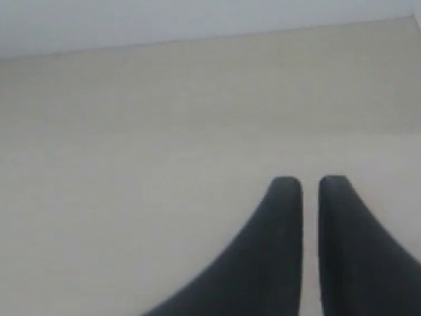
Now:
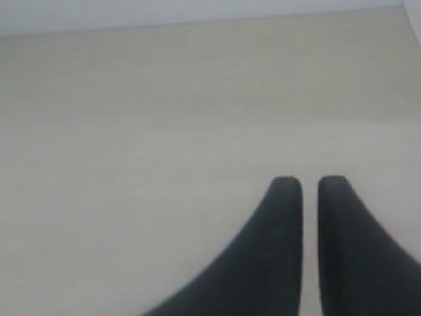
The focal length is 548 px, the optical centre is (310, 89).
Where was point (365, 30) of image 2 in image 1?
[376, 43]
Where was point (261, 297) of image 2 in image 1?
on the gripper
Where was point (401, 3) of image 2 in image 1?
[411, 15]
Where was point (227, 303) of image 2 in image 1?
on the gripper
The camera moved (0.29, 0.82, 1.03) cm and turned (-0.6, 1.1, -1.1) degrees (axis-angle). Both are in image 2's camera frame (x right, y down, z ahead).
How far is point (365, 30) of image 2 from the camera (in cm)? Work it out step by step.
Same point in image 1: (376, 43)
Lens distortion: small
Corrected for the turn = (376, 43) rotated by (0.6, -1.1, 1.1) degrees = (366, 38)
Disparity in y = 38 - 30 = 8 px, too small to triangulate
Depth by eye ≈ 63.7 cm
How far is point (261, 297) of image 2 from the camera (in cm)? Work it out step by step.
Same point in image 1: it moves with the camera, so can't triangulate
Depth by eye ≈ 6.8 cm
